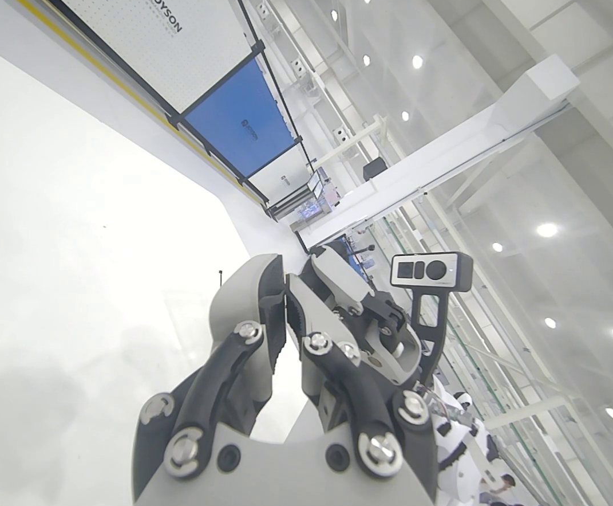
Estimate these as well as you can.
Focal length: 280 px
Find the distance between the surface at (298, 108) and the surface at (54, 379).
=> Roughly 5.16 m.
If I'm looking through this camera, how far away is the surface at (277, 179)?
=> That's 3.76 m.
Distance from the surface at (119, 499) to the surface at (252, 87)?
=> Straight line: 2.69 m.
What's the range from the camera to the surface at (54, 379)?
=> The camera is 0.17 m from the surface at (54, 379).
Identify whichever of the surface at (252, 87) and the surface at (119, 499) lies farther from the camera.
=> I'd go with the surface at (252, 87).
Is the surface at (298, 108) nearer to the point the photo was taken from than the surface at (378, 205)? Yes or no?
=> No.
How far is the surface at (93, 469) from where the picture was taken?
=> I'd say 0.16 m.
